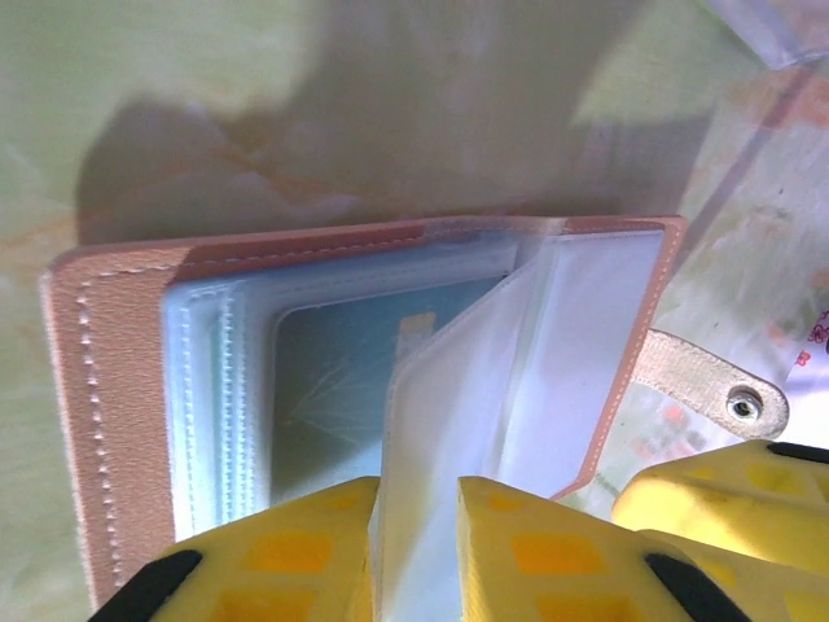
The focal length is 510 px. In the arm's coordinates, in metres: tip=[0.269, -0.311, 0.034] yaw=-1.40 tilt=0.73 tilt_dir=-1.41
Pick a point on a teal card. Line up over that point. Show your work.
Teal card: at (340, 390)
Where the gripper would land: (409, 460)
Error right in the picture ≈ -0.011 m
Error up in the picture ≈ 0.019 m
Picture right, in the arm's axes = (cos(yaw), sin(yaw)) = (cos(-1.40), sin(-1.40)) = (0.170, -0.985)
Picture up, in the arm's axes = (-sin(yaw), cos(yaw)) = (0.985, 0.170)
Move = error right × picture right + error up × picture up = -0.011 × (0.170, -0.985) + 0.019 × (0.985, 0.170) = (0.017, 0.014) m
Goal = tip + move = (0.269, -0.311) + (0.017, 0.014) = (0.286, -0.297) m
Length of the move = √(0.017² + 0.014²) = 0.022 m
Lined up before moving (within 0.02 m)? 0.022 ≥ 0.02, so no
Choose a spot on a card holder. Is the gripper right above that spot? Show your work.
Card holder: at (118, 390)
Where the gripper would land: (409, 460)
Error right in the picture ≈ -0.040 m
Error up in the picture ≈ 0.030 m
Picture right, in the arm's axes = (cos(yaw), sin(yaw)) = (cos(-1.40), sin(-1.40)) = (0.170, -0.985)
Picture up, in the arm's axes = (-sin(yaw), cos(yaw)) = (0.985, 0.170)
Move = error right × picture right + error up × picture up = -0.040 × (0.170, -0.985) + 0.030 × (0.985, 0.170) = (0.023, 0.044) m
Goal = tip + move = (0.269, -0.311) + (0.023, 0.044) = (0.292, -0.267) m
Length of the move = √(0.023² + 0.044²) = 0.050 m
Lined up (within 0.02 m)? 0.050 ≥ 0.02, so no
